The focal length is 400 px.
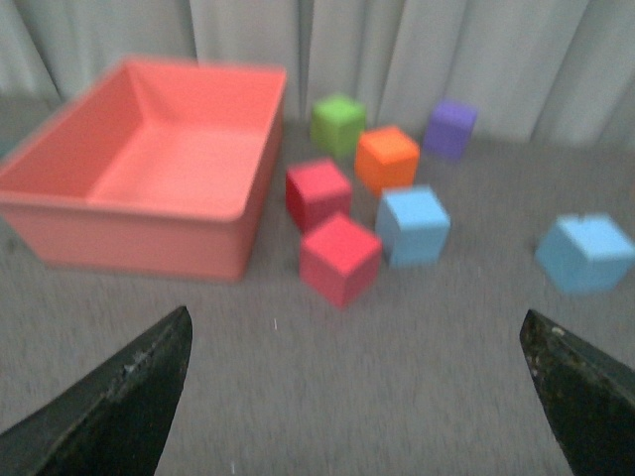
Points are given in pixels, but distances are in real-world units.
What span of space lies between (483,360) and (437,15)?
465mm

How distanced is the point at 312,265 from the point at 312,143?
293 mm

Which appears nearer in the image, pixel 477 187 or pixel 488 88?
pixel 477 187

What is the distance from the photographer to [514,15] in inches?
21.62

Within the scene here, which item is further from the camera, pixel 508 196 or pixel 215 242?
pixel 508 196

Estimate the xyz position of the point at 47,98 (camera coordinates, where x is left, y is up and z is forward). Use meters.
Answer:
(0.478, 0.258, 0.695)

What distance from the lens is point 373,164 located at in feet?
1.70

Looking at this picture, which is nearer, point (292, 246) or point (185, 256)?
point (185, 256)

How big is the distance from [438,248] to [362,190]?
0.15 meters

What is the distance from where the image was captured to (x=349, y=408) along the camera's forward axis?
0.33 meters

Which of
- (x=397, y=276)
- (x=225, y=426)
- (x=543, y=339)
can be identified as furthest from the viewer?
(x=397, y=276)

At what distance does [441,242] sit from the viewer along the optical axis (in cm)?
43.9

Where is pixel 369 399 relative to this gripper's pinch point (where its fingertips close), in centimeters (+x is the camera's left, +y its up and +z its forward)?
(-3.5, -11.5, 23.7)

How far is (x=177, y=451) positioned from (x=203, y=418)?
0.03m

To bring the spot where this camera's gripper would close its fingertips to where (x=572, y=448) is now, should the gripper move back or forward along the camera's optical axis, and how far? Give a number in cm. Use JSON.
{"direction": "back", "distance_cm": 1.9}

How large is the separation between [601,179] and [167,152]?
0.66m

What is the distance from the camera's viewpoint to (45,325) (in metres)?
0.37

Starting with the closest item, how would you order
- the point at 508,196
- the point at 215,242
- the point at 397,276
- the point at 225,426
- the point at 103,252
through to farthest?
the point at 225,426 → the point at 215,242 → the point at 103,252 → the point at 397,276 → the point at 508,196

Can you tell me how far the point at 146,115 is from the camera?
63.0 cm

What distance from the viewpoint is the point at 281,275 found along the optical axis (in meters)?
0.43

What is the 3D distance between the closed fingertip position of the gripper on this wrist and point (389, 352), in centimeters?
28.9

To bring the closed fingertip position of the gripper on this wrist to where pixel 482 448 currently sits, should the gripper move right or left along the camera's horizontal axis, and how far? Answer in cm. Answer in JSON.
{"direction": "right", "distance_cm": 12.3}

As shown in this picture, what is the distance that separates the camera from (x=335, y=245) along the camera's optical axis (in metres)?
0.39

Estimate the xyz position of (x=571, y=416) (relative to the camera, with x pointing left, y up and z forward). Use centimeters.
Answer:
(-5.4, -3.6, 8.3)

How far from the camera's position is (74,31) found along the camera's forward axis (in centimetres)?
64.1

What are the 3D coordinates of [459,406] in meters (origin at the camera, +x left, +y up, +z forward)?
(-0.123, -0.139, 0.338)

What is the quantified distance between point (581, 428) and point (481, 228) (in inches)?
17.96
